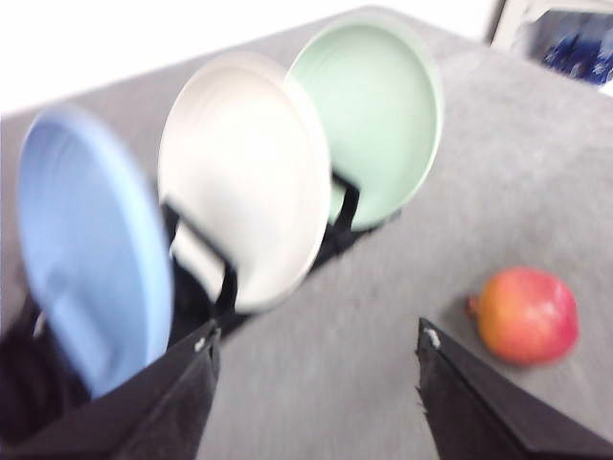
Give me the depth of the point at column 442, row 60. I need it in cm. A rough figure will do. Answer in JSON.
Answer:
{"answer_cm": 84}
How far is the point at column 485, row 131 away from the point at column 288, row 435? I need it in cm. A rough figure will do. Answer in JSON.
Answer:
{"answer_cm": 53}
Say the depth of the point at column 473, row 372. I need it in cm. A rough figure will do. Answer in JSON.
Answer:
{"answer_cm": 10}
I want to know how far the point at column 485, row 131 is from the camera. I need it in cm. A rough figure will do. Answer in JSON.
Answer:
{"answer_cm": 66}
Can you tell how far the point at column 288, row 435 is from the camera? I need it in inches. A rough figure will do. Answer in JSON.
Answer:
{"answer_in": 13}
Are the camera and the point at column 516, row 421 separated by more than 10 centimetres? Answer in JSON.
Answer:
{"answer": false}
